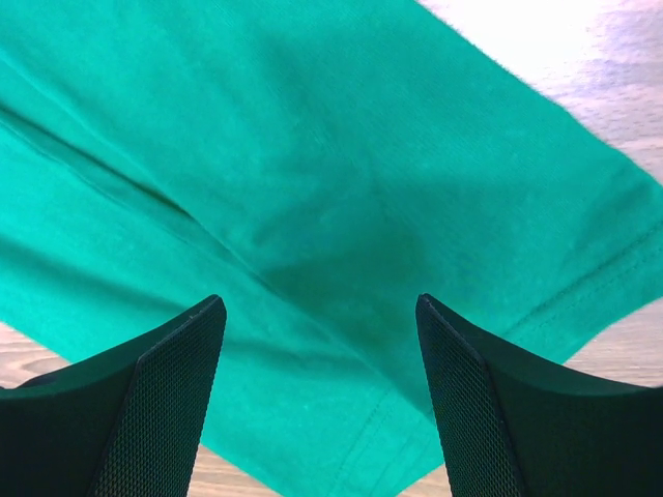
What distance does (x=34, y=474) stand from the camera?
2.37 inches

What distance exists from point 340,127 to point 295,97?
0.020 metres

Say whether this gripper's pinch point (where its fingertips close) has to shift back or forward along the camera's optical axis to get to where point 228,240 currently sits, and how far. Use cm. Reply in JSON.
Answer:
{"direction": "forward", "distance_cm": 2.8}

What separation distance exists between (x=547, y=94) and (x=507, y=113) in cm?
1.4

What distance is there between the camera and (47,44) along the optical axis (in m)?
0.156

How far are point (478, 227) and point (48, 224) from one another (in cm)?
19.3

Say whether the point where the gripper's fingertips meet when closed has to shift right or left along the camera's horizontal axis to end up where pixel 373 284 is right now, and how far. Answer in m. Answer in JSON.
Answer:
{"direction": "right", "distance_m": 0.023}

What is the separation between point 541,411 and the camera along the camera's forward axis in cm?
6.1

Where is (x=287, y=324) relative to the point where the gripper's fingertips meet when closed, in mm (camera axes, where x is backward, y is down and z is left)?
(-39, 15, 16)

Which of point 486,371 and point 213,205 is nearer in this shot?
point 486,371

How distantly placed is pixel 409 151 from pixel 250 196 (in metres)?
0.066

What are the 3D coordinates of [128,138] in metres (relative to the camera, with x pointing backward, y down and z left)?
(-0.166, -0.046, 0.085)

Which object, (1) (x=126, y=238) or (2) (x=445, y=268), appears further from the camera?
(1) (x=126, y=238)

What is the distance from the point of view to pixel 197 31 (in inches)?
5.75

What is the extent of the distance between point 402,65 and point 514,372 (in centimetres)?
10.7

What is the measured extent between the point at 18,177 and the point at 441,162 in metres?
0.185

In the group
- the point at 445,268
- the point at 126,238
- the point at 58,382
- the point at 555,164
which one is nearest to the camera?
the point at 58,382

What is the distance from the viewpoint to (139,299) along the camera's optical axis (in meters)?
0.198

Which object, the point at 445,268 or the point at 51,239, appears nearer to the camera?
the point at 445,268

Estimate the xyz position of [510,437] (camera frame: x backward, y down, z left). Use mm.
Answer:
(-72, 33, -31)

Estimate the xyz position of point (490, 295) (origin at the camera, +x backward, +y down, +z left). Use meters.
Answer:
(-0.167, 0.018, -0.064)

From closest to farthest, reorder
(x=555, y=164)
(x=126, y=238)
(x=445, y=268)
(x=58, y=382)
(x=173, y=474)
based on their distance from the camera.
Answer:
(x=58, y=382) < (x=173, y=474) < (x=555, y=164) < (x=445, y=268) < (x=126, y=238)

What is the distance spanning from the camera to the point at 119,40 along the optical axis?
0.498ft

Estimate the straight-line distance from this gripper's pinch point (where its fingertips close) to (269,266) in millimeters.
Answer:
39

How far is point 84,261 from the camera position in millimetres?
194

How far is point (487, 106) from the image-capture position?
14.1 cm

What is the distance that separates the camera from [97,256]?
19.2 cm
